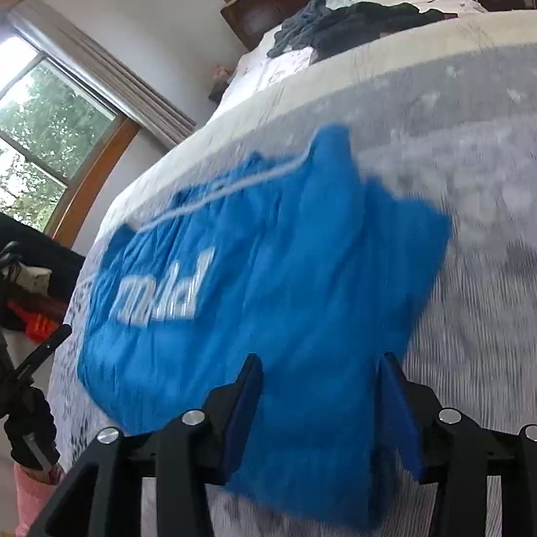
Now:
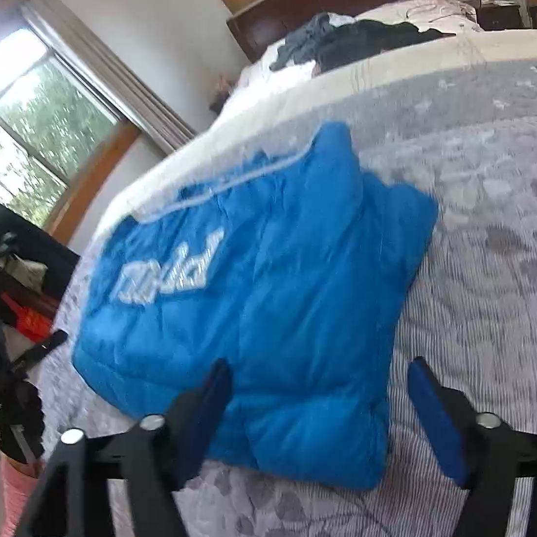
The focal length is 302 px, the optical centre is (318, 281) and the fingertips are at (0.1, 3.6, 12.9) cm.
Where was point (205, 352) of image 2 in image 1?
[193, 390]
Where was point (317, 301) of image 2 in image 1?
[310, 341]
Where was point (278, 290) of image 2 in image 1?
[267, 327]
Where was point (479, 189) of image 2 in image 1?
[497, 199]
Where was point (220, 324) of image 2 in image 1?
[208, 361]
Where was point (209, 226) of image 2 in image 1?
[200, 243]
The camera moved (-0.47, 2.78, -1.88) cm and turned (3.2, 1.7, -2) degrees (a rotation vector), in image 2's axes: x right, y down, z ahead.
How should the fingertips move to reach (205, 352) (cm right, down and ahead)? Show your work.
Same point in image 1: (193, 390)
Lens distortion: too large to triangulate
Depth ~ 16.8 cm
Right of the camera ~ -6.8 cm
Down from the camera ~ 4.3 cm
From the fingertips = (right, down, depth) - fingertips = (-6.8, 4.3, 16.8) - (0.1, 3.6, 12.9) = (-6.9, 0.7, 3.9) cm
Between the fingers? no
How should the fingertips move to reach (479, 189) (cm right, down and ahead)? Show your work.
Same point in image 1: (497, 199)
Lens distortion: too large to triangulate
Depth ~ 19.7 cm
Right of the camera ~ 12.2 cm
Down from the camera ~ -7.0 cm
From the fingertips = (right, down, depth) - fingertips = (12.2, -7.0, 19.7) - (0.1, 3.6, 12.9) = (12.1, -10.6, 6.8) cm
Between the fingers? no
